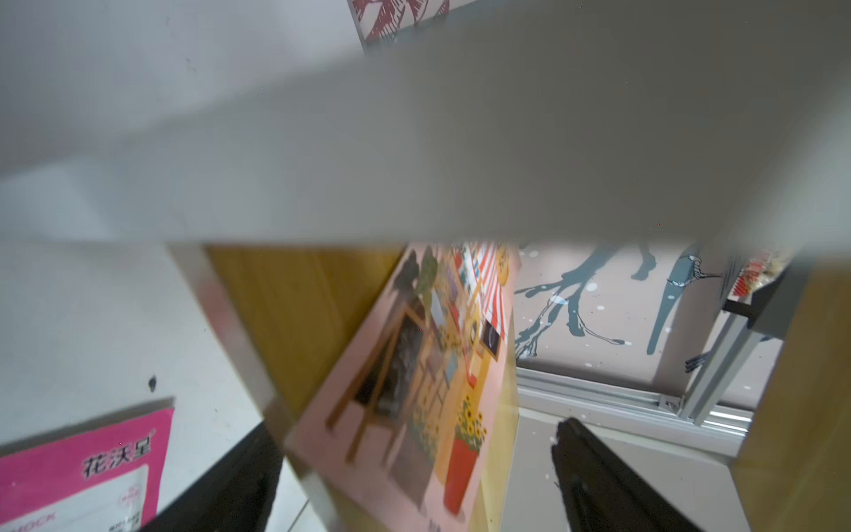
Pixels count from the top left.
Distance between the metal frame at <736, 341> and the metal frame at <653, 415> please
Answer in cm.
24.7 cm.

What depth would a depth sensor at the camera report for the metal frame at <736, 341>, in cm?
39.6 cm.

